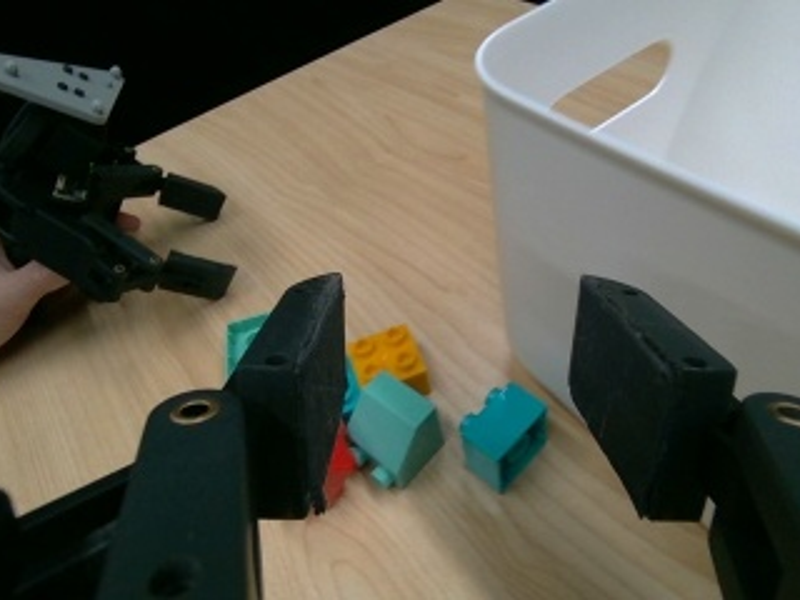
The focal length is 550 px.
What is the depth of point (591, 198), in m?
0.14
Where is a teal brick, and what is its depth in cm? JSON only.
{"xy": [503, 433], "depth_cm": 20.9}
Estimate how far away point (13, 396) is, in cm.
30.5
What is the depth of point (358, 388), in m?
0.25
